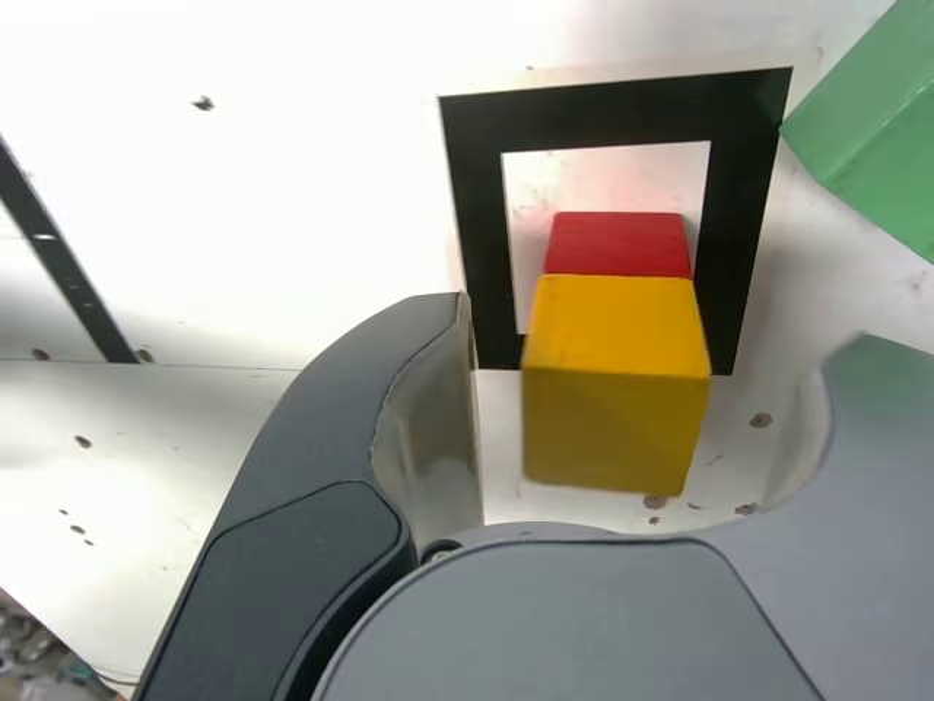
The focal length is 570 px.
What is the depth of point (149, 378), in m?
0.284
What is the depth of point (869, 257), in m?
0.176
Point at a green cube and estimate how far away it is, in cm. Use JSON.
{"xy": [867, 132], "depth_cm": 12.1}
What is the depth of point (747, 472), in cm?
24.2
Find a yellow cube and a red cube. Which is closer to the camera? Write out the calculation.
Yellow cube: pixel (612, 378), depth ≈ 12.2 cm
Red cube: pixel (618, 243), depth ≈ 16.7 cm
Compare the depths: 12.2 < 16.7
Answer: yellow cube
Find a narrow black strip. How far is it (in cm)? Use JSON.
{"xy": [51, 254], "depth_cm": 24.4}
